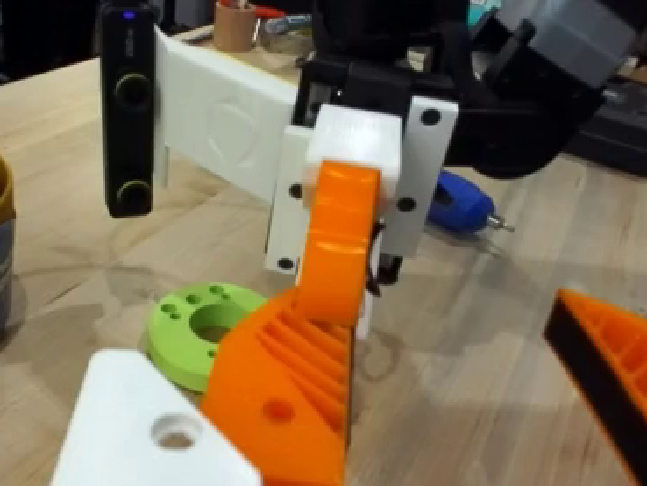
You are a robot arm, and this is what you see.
The point at (x=256, y=223) is at a depth of 0.528 metres.
When the point at (x=344, y=160) and the point at (x=446, y=214) are compared by camera distance, the farther is the point at (x=446, y=214).
The point at (x=256, y=223) and the point at (x=390, y=167) sit about 0.323 metres from each other.
The estimated depth of the point at (x=216, y=137) from the camera is 0.307 metres.
The distance between the lens and the point at (x=502, y=367) is 0.436 metres.
The distance from the camera to the point at (x=390, y=167) is 0.215 metres.
The distance between the lens and the point at (x=556, y=269) is 0.554 metres.
